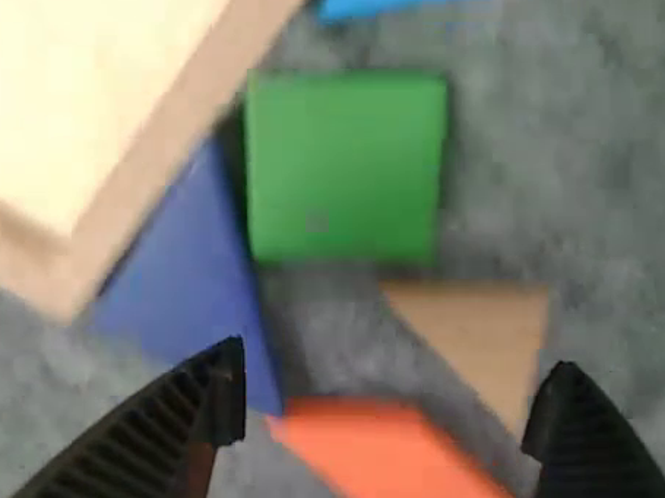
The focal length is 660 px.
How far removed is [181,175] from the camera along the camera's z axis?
12.3 cm

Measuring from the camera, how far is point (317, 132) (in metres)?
0.121

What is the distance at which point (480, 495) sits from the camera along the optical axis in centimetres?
15.5

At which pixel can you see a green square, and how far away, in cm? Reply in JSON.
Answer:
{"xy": [347, 165], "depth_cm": 12.4}

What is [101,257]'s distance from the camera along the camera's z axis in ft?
0.416

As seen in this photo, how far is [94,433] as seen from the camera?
9.4 cm

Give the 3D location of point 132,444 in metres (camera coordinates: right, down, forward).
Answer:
(-0.029, 0.029, 0.096)

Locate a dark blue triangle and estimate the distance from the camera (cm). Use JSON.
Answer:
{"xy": [187, 279], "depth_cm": 13.0}

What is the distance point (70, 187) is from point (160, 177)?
18mm

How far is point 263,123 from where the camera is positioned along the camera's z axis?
120 millimetres

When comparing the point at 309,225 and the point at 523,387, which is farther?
the point at 523,387

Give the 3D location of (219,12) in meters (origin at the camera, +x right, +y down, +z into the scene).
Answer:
(-0.019, -0.041, 0.113)

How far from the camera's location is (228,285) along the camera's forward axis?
5.13 inches

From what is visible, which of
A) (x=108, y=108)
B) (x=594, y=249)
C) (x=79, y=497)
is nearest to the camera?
(x=79, y=497)

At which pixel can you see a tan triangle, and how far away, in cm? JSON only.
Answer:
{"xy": [478, 335], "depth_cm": 14.3}

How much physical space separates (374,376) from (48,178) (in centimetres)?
8.1

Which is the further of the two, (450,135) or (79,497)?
(450,135)

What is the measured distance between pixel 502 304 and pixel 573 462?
0.159 feet

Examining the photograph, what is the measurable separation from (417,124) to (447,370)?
0.059 m

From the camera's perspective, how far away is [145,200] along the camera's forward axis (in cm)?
12.4
